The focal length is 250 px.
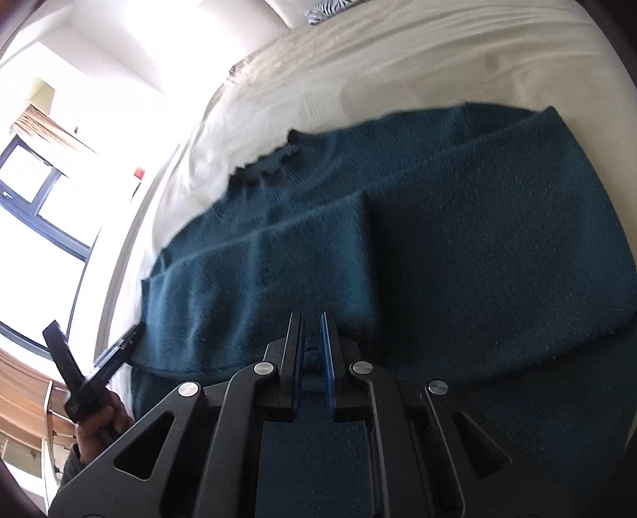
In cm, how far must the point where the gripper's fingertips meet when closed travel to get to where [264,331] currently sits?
4.0

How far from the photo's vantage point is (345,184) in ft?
0.57

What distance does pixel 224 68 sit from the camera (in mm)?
1319

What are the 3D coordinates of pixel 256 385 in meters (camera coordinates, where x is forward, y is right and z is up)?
(0.069, -0.018, -0.041)

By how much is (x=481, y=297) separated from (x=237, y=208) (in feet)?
0.75

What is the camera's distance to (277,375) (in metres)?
0.08

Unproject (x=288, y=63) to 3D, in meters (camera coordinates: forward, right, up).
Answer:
(0.506, -0.067, 0.511)

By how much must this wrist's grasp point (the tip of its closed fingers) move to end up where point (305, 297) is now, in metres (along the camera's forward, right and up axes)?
(0.017, -0.006, 0.012)

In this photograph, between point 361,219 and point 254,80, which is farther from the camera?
point 254,80

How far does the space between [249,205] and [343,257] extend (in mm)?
132

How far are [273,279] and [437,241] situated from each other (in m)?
0.10

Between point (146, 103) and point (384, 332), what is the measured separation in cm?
244.3

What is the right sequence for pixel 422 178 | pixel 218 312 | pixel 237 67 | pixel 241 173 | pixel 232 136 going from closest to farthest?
pixel 422 178 → pixel 218 312 → pixel 241 173 → pixel 232 136 → pixel 237 67

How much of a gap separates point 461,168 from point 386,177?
51 millimetres

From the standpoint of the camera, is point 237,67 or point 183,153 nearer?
point 183,153

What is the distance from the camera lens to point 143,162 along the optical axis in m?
1.84

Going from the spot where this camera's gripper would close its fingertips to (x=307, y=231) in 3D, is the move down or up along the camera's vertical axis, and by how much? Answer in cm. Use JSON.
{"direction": "up", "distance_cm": 5.3}

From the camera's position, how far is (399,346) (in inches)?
4.34

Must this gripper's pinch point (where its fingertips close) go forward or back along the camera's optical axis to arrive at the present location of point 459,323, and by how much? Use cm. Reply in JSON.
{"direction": "back", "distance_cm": 3.2}

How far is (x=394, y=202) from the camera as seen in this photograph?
0.14 metres

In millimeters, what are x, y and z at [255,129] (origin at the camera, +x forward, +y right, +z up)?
(324, -86, 187)

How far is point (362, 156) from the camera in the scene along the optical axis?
177mm

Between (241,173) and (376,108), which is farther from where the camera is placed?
(241,173)

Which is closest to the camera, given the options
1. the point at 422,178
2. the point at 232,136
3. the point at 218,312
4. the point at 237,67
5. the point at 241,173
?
the point at 422,178

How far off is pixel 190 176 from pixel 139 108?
1.93m

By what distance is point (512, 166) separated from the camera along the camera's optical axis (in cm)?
10.3

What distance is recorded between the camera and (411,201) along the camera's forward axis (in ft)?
0.44
